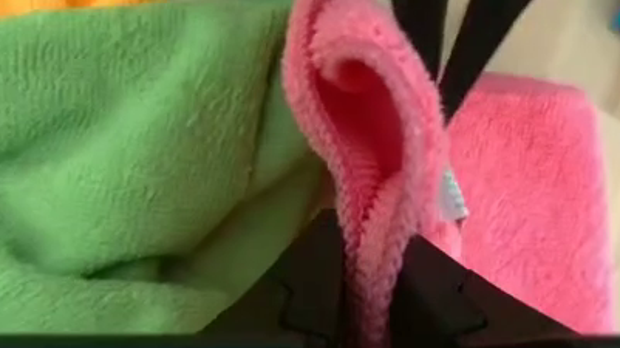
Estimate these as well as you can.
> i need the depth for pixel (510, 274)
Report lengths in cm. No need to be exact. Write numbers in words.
seventeen centimetres
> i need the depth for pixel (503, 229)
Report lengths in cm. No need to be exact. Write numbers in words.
seventeen centimetres
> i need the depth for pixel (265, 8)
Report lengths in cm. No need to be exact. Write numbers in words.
fourteen centimetres
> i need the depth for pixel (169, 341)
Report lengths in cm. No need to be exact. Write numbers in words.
four centimetres
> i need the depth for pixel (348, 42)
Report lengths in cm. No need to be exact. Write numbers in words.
nine centimetres
